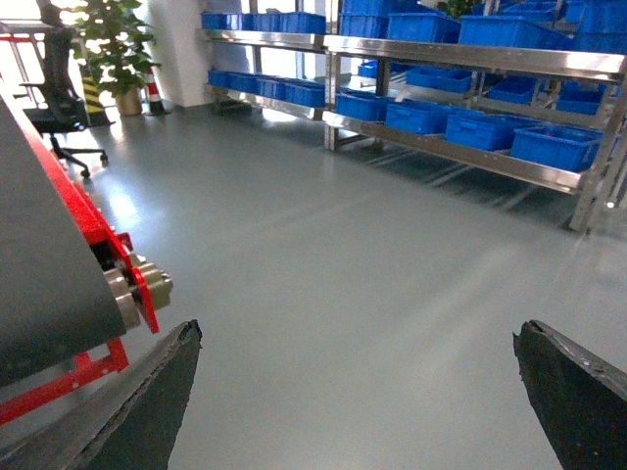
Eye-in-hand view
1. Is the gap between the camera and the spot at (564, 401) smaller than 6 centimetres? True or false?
False.
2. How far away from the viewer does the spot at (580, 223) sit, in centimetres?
I'd say 220.2 centimetres.
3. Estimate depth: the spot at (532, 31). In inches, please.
Somewhere near 83.2 inches.
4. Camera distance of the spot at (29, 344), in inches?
16.9 inches, roughly.
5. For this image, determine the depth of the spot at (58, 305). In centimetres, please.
Around 45.3 centimetres.
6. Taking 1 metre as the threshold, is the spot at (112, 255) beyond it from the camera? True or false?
False.
